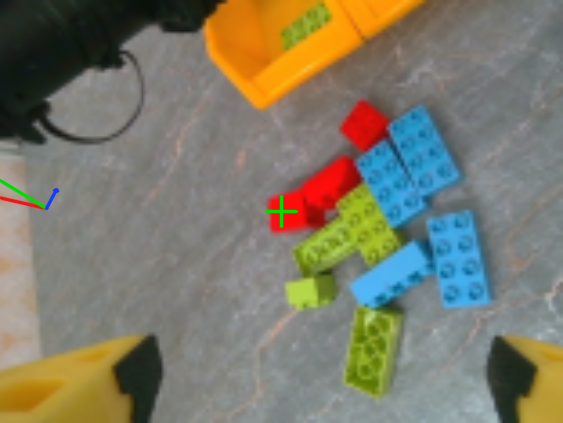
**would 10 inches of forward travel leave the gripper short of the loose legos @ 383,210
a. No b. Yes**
a. No

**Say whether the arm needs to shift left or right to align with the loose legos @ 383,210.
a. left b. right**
b. right

